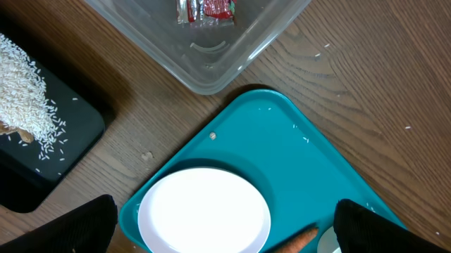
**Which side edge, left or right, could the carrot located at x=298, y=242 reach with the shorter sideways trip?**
right

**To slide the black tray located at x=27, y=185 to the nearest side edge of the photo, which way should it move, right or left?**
left

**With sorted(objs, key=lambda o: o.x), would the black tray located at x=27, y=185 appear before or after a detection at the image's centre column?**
before

